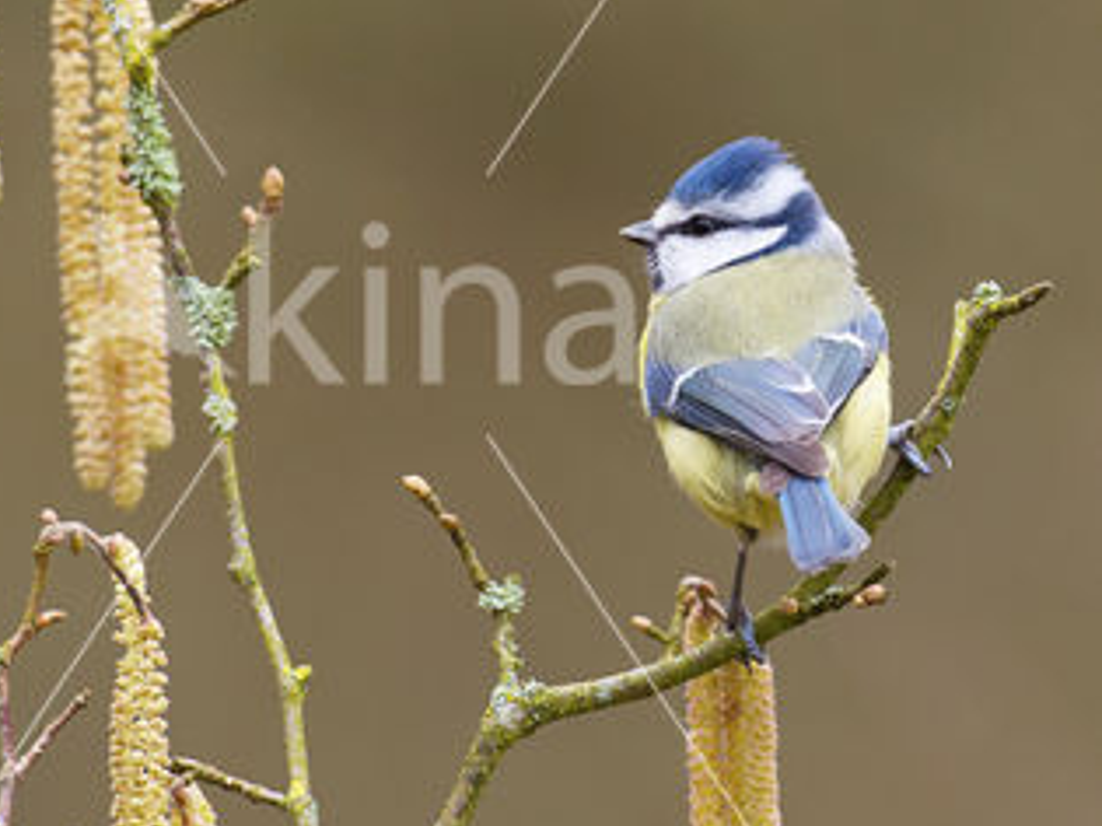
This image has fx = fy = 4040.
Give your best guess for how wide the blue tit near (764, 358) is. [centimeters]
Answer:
I'd estimate 4.9 centimeters.
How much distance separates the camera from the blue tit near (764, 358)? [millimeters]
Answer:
The depth is 777 millimeters.
